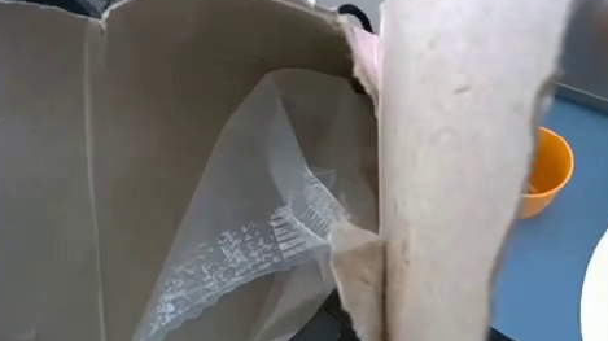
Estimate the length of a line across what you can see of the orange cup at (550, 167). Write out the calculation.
Physical span ~ 7.8 cm
Edges: (541, 210), (558, 136)
Apparent span = sqrt((558 - 541)**2 + (210 - 136)**2) = 76 px
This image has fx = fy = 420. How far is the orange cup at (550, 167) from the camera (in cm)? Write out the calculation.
Depth = focal length * physical span / apparent span = 420 * 7.8 / 76 = 43.1 cm
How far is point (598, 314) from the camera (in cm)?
43.2
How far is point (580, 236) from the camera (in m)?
0.469
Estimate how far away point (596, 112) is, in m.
0.516
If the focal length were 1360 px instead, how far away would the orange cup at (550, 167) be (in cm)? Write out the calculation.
Depth = focal length * physical span / apparent span = 1360 * 7.8 / 76 = 139.6 cm
